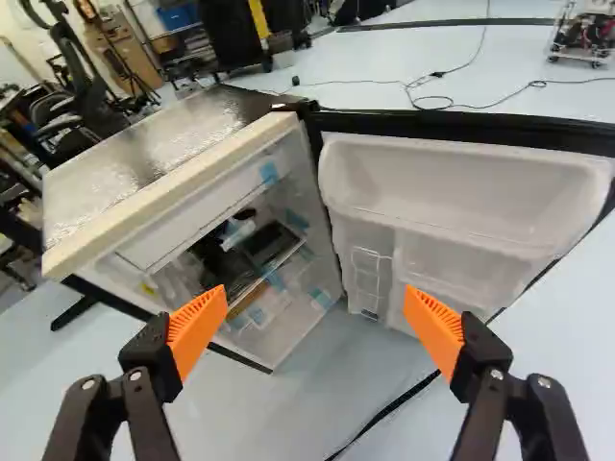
Prompt: I'd like to know how much farther point (366, 74) is than point (137, 295) from where the camera is. Measure in m.
Response: roughly 2.206 m

Prompt: Compute the depth of point (192, 351) in camera coordinates. Measure in m.
Response: roughly 0.133 m

Prompt: Estimate the extra distance from the camera to point (335, 39) compared with point (319, 67). Measure in m.
Response: roughly 0.704 m

Prompt: what depth is point (247, 379) at
Measure in m.
Response: roughly 0.876 m

Prompt: Could you estimate how far point (356, 296) is from the camera, in m?
Response: roughly 0.782 m

